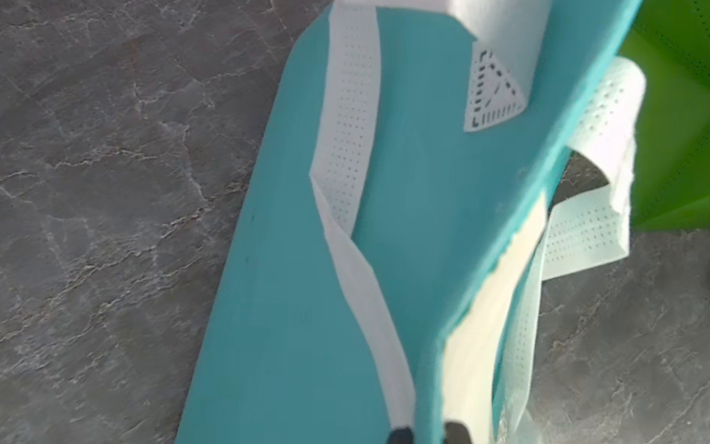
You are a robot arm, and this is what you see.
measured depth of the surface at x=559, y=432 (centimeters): 31.5
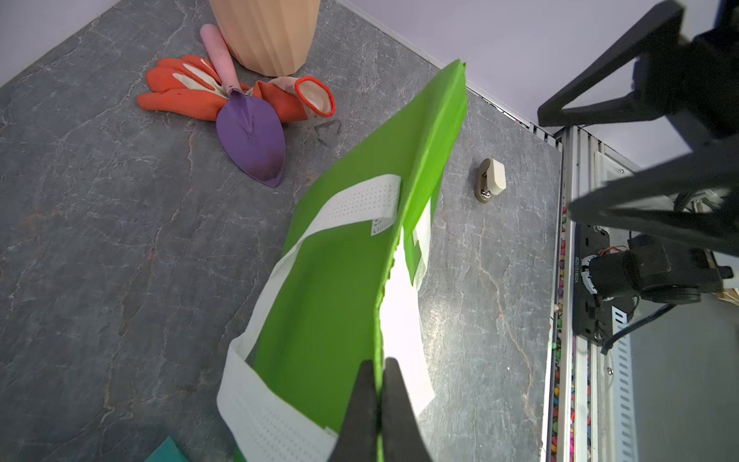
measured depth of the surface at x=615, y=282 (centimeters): 38.0
